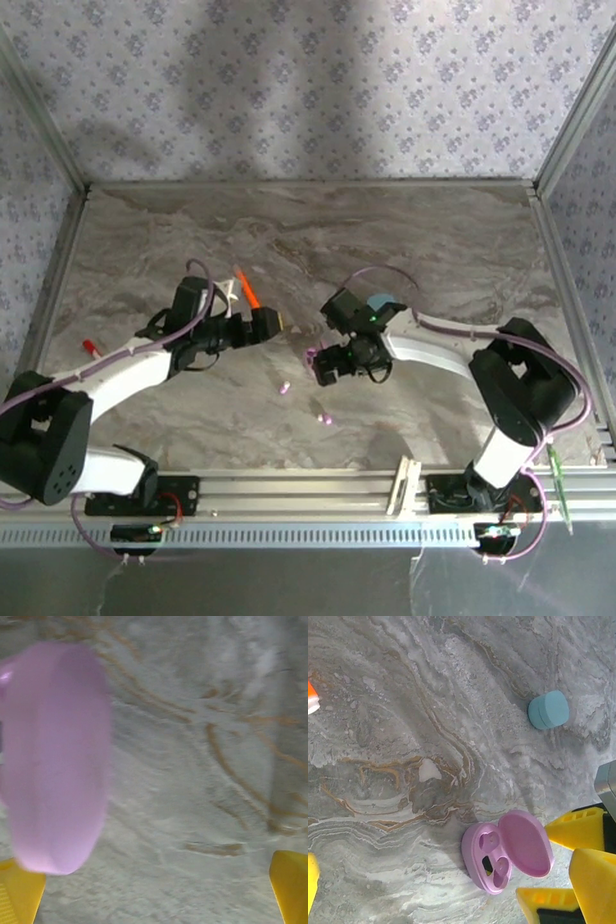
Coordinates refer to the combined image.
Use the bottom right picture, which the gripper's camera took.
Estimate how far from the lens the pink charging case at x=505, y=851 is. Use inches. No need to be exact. about 8 in
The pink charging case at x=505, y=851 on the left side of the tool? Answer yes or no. no
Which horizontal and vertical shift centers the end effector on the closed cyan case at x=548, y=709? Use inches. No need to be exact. right 5 in / up 0 in
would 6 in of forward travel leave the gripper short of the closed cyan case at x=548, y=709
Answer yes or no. yes
